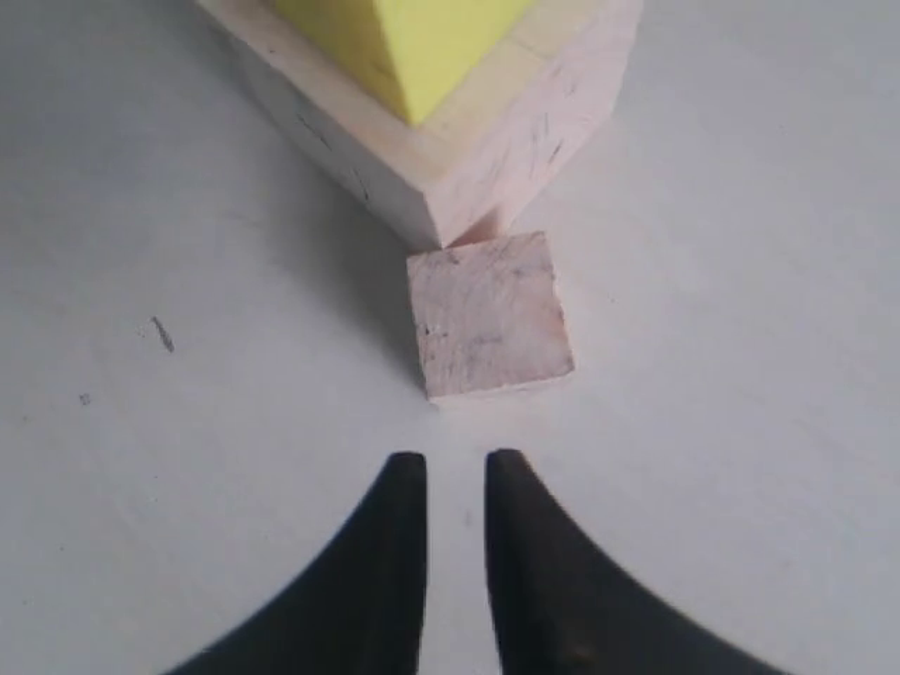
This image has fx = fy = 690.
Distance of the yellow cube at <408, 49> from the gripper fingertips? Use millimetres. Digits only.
81
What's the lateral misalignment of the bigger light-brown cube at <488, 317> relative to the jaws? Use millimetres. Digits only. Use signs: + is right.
+10
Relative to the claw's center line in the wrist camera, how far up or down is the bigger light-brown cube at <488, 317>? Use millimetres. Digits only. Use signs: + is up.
+10
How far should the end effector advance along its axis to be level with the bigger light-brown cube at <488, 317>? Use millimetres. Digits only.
66
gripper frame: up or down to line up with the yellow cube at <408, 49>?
up
